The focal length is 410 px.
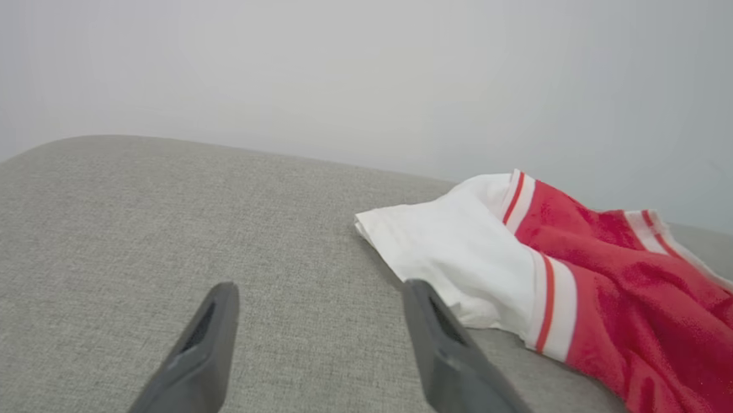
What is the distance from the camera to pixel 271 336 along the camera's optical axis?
20.0cm

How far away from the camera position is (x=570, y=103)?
0.509m

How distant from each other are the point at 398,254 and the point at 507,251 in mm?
57

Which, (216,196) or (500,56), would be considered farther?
(500,56)

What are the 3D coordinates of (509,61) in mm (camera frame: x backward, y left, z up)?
(-486, -156, 160)

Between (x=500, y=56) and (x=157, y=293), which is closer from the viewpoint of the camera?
(x=157, y=293)

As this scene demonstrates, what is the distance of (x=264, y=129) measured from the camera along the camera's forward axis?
0.527 meters

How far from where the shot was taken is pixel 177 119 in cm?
52.4

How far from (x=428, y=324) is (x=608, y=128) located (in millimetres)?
525

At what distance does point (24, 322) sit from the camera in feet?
0.611

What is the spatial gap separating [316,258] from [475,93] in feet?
1.094

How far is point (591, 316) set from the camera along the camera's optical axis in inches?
8.04

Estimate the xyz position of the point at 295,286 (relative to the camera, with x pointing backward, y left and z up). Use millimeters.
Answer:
(-232, 40, -46)

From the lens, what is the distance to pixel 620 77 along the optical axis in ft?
1.624

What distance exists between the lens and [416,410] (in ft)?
0.586

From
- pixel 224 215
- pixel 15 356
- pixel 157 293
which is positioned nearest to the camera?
pixel 15 356

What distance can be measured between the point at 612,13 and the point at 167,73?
1.646ft

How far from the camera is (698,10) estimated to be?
1.520 feet

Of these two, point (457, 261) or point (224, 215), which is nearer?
point (457, 261)

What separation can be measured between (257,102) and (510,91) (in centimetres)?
29.9

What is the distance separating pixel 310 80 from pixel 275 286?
0.331 meters

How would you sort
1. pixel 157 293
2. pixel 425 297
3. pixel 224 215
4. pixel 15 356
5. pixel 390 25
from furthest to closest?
1. pixel 390 25
2. pixel 224 215
3. pixel 157 293
4. pixel 15 356
5. pixel 425 297

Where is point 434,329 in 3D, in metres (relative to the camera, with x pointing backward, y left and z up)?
(-0.086, -0.014, -0.025)
